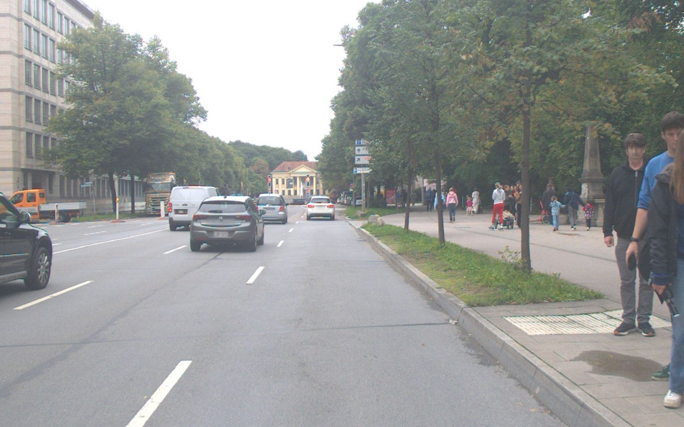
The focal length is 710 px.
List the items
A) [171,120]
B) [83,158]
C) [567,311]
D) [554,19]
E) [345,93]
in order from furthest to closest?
1. [171,120]
2. [345,93]
3. [83,158]
4. [554,19]
5. [567,311]

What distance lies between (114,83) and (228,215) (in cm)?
4500

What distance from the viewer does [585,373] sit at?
214 inches

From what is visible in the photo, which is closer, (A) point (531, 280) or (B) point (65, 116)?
(A) point (531, 280)

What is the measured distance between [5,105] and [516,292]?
59496mm

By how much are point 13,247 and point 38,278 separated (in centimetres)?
188

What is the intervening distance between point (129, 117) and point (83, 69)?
5495mm

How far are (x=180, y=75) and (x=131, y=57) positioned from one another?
13590 millimetres

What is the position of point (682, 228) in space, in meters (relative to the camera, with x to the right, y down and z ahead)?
(2.13, 0.09, 4.46)

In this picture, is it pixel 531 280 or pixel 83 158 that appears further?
pixel 83 158

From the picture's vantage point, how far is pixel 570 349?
6.18m

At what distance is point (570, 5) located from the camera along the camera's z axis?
8649mm

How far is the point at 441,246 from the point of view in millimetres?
16165

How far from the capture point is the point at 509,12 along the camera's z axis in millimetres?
9842

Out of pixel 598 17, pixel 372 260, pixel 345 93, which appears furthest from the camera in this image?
pixel 345 93

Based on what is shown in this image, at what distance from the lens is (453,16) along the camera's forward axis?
35.7ft

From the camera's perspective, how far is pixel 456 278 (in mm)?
11386

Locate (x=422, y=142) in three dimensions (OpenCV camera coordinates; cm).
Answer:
(183, -155, 1612)

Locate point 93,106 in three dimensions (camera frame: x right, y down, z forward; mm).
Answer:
(-20719, -8488, 58903)

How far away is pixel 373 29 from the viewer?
16.6 m

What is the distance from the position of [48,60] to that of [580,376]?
69036 mm

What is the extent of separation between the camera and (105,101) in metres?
57.8
